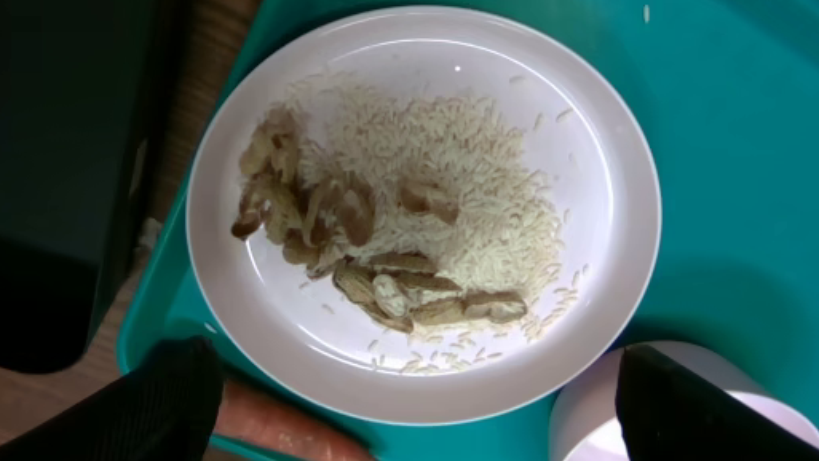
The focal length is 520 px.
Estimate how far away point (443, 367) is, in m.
0.247
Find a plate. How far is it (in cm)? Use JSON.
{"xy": [422, 51], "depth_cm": 19.1}
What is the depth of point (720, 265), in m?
0.233
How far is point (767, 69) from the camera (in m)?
0.200
